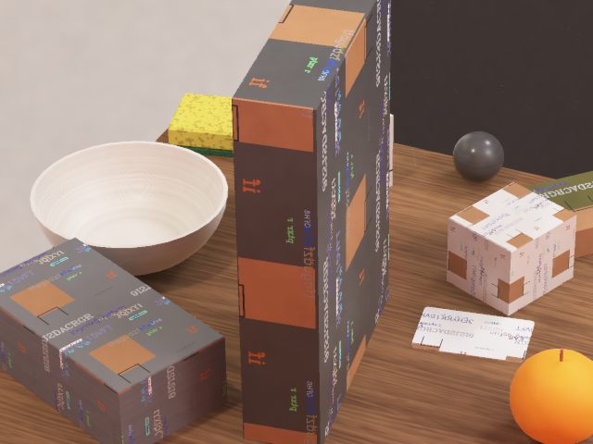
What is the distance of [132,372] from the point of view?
1665 mm

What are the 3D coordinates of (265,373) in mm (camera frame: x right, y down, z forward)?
(-22, 106, 1659)

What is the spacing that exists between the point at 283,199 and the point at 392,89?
87.6cm

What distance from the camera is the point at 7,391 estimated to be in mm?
1750

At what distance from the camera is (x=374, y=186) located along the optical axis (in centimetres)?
173.4

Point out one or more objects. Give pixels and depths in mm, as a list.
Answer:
- ball (478, 156): 1952 mm
- card (473, 334): 1799 mm

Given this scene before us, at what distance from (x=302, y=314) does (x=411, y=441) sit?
0.142 m

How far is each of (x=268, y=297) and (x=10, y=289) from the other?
23.2cm

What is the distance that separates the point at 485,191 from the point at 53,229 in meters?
0.373

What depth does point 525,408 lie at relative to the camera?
5.442ft

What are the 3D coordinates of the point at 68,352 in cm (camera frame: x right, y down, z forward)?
(-16.3, 9.4, 168.6)

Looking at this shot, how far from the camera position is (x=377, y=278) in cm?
179.1

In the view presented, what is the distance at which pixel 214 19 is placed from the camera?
4.007 metres

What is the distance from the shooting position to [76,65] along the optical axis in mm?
3884

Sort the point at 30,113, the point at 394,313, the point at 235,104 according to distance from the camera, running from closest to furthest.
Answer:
the point at 235,104 → the point at 394,313 → the point at 30,113

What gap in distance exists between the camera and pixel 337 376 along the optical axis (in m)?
1.705

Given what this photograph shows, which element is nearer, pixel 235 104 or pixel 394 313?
pixel 235 104
